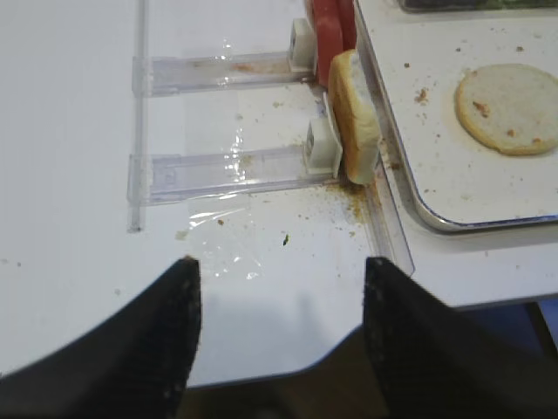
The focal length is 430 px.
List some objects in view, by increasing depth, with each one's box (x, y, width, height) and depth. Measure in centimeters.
1. bread slice: [328, 50, 53, 134]; 25.5 cm
2. red object: [337, 0, 20, 51]; 30.6 cm
3. red object: [313, 0, 31, 87]; 31.0 cm
4. metal tray: [361, 2, 197, 229]; 32.4 cm
5. bread slice: [456, 64, 102, 91]; 35.3 cm

